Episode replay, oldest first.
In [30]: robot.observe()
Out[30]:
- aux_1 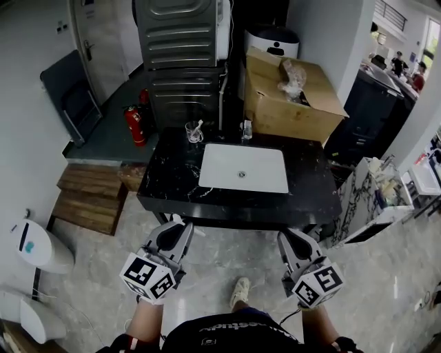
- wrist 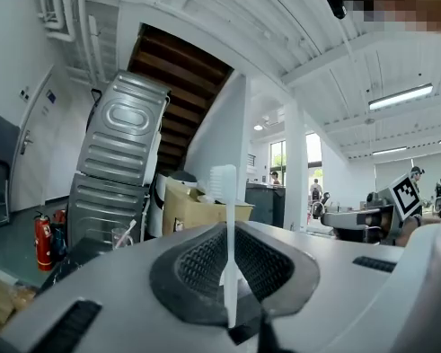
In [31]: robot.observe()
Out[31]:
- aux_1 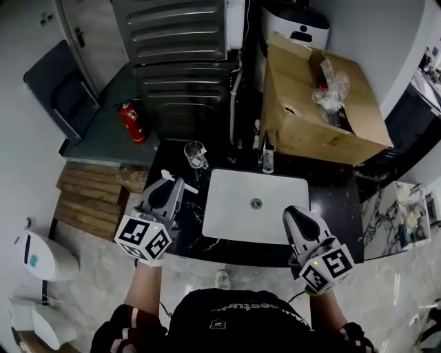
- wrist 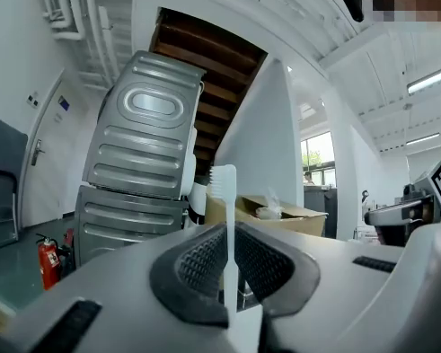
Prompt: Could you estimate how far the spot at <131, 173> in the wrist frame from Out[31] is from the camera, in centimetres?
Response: 57cm

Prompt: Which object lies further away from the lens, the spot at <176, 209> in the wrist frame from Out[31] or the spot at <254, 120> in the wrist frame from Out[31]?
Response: the spot at <254, 120> in the wrist frame from Out[31]

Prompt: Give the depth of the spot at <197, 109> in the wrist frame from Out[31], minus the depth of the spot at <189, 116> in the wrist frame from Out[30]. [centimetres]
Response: -36cm

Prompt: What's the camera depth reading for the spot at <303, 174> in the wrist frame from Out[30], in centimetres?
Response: 161cm

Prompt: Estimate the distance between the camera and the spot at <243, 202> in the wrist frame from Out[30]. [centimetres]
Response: 111cm

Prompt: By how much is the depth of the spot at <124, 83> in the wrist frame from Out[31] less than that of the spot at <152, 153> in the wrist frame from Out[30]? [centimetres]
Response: 43cm

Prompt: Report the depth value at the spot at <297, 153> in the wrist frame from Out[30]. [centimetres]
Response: 169cm

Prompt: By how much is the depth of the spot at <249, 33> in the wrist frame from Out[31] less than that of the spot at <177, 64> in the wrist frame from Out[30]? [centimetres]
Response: 51cm

